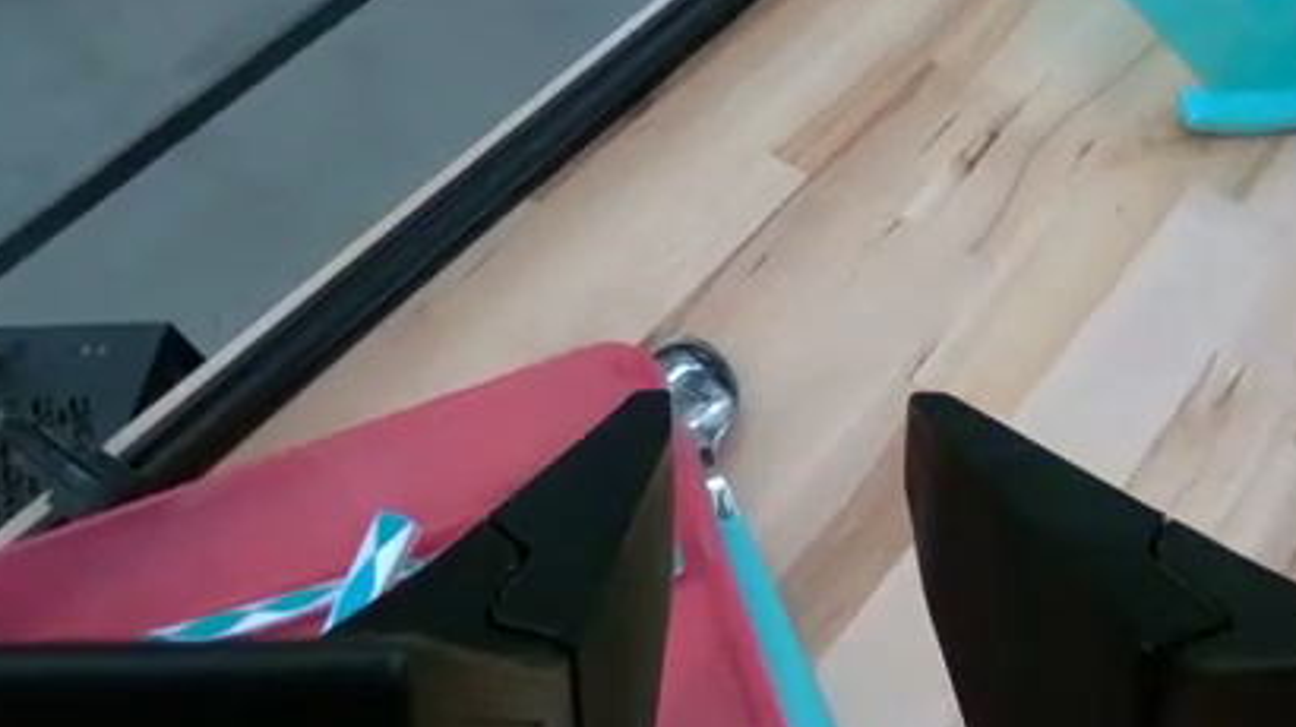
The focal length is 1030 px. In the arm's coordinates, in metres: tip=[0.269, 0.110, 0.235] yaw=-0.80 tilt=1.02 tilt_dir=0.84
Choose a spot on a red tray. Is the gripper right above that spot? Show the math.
Red tray: at (248, 535)
Where the gripper would land: below the image
Offset right in the image ≈ -0.184 m
Offset up in the image ≈ 0.085 m
Image right, in the arm's axes = (cos(yaw), sin(yaw)) = (cos(-0.80), sin(-0.80)) = (0.697, -0.717)
Image up, in the arm's axes = (-sin(yaw), cos(yaw)) = (0.717, 0.697)
Move = offset right × image right + offset up × image up = -0.184 × (0.697, -0.717) + 0.085 × (0.717, 0.697) = (-0.067, 0.191) m
New position = tip + move = (0.269, 0.110) + (-0.067, 0.191) = (0.202, 0.301) m
Distance to move = √((-0.067)² + 0.191²) = 0.202 m
Lined up (within 0.02 m)? 0.202 ≥ 0.02, so no
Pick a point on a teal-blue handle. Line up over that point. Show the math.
Teal-blue handle: at (1288, 109)
Where the gripper would land: below the image
Offset right in the image ≈ 0.216 m
Offset up in the image ≈ 0.261 m
Image right, in the arm's axes = (cos(yaw), sin(yaw)) = (cos(-0.80), sin(-0.80)) = (0.697, -0.717)
Image up, in the arm's axes = (-sin(yaw), cos(yaw)) = (0.717, 0.697)
Move = offset right × image right + offset up × image up = 0.216 × (0.697, -0.717) + 0.261 × (0.717, 0.697) = (0.338, 0.027) m
New position = tip + move = (0.269, 0.110) + (0.338, 0.027) = (0.607, 0.137) m
Distance to move = √(0.338² + 0.027²) = 0.339 m
Already lined up (within 0.02 m)? 0.339 ≥ 0.02, so no
